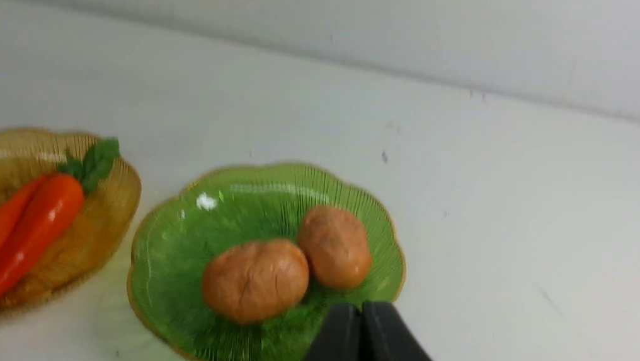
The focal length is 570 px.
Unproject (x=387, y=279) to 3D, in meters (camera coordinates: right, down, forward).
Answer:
(0.061, 0.089, 0.513)

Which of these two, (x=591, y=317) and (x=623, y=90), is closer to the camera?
(x=591, y=317)

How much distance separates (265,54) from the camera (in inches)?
34.52

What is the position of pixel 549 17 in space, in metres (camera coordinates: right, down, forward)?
(0.296, -0.209, 0.736)

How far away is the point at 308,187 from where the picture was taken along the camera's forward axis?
60.1cm

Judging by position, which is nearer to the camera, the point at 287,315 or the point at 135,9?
the point at 287,315

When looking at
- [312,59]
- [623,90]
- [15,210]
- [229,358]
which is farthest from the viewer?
[312,59]

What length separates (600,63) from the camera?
752mm

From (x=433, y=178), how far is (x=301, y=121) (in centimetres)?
19.2

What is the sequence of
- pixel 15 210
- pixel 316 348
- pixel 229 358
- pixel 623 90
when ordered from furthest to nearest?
pixel 623 90, pixel 15 210, pixel 229 358, pixel 316 348

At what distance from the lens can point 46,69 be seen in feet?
2.691

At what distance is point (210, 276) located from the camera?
1.577 ft

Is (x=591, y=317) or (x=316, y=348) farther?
(x=591, y=317)

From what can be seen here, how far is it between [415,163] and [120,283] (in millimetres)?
360

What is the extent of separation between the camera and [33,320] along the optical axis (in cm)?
50.5

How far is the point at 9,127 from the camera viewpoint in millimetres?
718

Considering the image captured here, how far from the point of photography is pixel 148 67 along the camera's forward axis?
83.2cm

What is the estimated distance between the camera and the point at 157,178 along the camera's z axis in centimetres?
65.5

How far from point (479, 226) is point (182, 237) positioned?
31.1 cm

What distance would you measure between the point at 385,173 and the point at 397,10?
253 millimetres

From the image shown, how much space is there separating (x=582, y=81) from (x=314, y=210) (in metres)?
0.463

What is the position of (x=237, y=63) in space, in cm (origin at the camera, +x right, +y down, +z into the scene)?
(-12.2, -17.2, 85.3)

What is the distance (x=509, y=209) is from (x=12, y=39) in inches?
29.60
